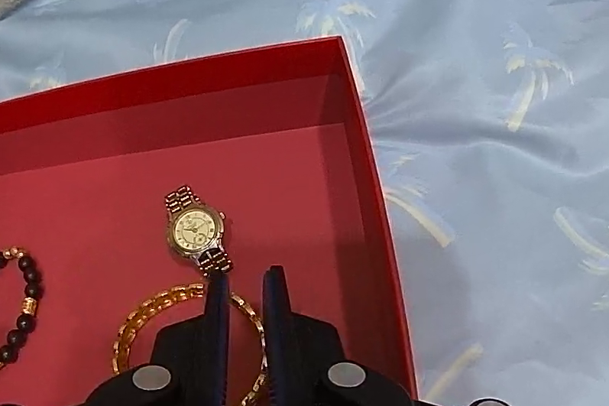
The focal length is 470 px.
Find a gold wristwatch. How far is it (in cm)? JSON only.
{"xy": [195, 225], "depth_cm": 17.9}
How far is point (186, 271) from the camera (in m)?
0.184
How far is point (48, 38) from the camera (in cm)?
28.5
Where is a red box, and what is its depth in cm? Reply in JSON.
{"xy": [68, 173], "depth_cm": 23.1}
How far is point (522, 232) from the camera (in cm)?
15.8
